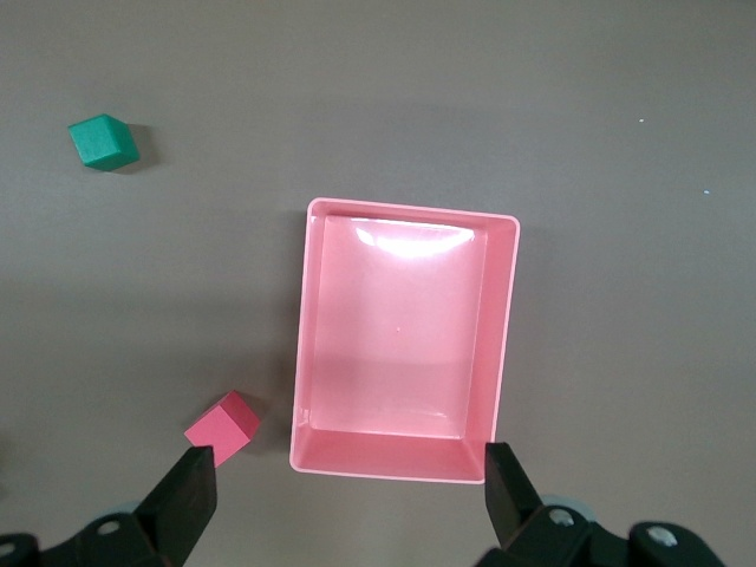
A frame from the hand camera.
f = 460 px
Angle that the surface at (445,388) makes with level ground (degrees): 1
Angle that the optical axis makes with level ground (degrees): 84
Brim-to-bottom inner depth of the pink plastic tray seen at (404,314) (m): 0.09
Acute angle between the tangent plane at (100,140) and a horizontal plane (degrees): 2
